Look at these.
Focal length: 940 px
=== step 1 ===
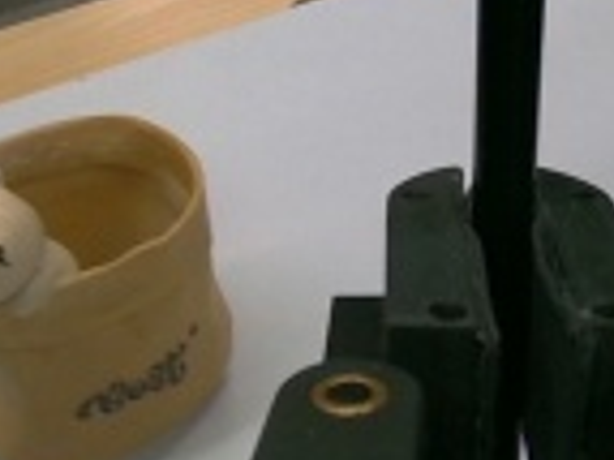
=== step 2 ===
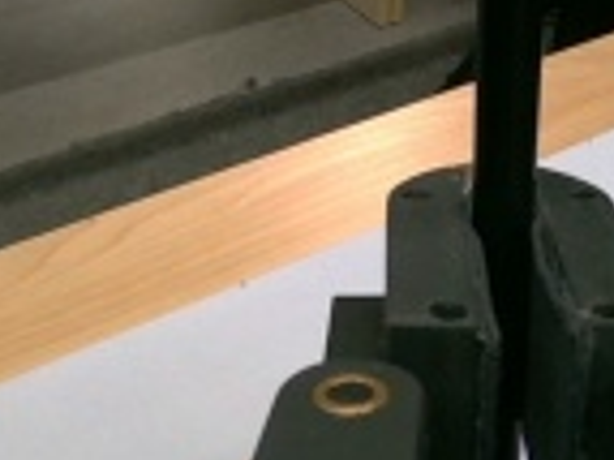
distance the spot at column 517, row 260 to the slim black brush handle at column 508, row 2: 26 mm
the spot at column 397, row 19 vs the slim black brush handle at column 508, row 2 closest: The slim black brush handle at column 508, row 2
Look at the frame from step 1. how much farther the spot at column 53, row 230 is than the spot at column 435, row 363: 217 mm
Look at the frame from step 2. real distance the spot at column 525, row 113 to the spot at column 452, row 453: 34 mm
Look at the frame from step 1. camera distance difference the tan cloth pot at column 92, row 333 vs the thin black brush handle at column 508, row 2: 160 mm
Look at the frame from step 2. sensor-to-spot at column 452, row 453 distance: 81 mm
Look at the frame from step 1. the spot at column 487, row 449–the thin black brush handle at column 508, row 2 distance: 41 mm
